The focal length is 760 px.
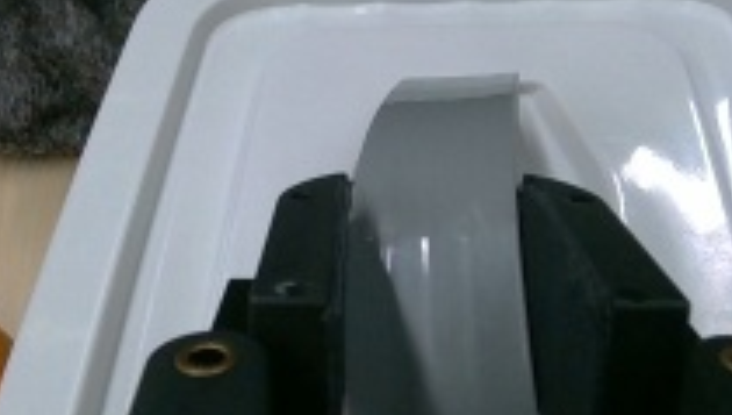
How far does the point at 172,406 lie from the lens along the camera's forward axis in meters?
0.06

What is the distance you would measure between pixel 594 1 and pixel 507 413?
5.35 inches

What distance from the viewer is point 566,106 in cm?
17.6

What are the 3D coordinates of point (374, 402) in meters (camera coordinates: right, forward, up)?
(0.001, 0.091, -0.023)

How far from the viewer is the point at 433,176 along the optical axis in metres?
0.11

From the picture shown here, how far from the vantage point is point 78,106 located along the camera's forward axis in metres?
0.32

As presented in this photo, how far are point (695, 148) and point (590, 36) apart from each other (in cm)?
3.8

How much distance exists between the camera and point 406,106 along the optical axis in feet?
0.42

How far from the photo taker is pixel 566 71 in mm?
181

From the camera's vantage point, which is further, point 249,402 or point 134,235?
point 134,235

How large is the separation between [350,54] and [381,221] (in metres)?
0.09

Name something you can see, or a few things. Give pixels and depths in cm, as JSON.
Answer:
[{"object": "grey lid handle", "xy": [440, 287], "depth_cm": 9.5}]

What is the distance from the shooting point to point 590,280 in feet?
0.26

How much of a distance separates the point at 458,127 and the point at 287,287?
0.05 metres

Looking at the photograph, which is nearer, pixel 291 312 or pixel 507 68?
pixel 291 312

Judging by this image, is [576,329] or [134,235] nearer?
[576,329]

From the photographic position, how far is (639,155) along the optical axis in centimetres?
17.0

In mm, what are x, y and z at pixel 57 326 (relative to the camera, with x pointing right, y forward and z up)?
(-54, 133, -21)
